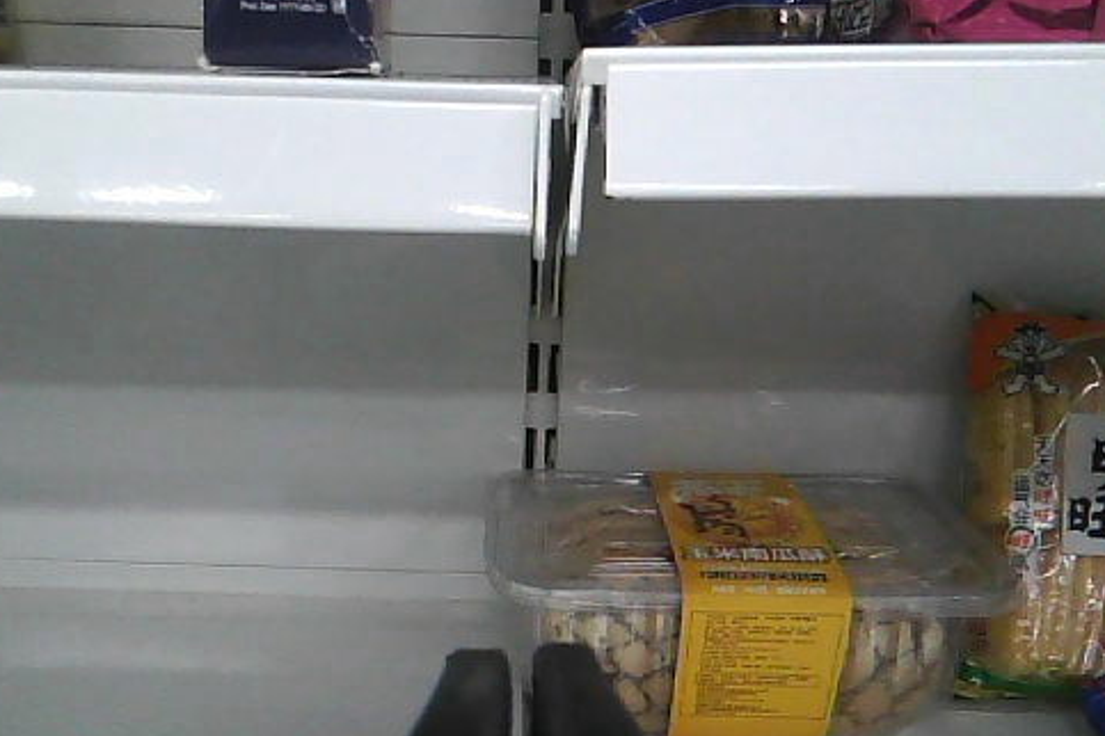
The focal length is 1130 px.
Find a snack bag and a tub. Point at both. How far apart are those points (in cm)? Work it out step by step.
Snack bag: at (1092, 510), depth ≈ 56.2 cm
Tub: at (744, 609), depth ≈ 48.8 cm
Offset in the image plane ≈ 18.9 cm
Depth offset = 56.2 - 48.8 = 7.4 cm
Straight-line distance = sqrt(offset in the image plane^2 + depth offset^2) = sqrt(18.9^2 + 7.4^2) = 20.3 cm
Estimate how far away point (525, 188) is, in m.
0.25
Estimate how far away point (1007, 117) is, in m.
0.24
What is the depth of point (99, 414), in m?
0.64
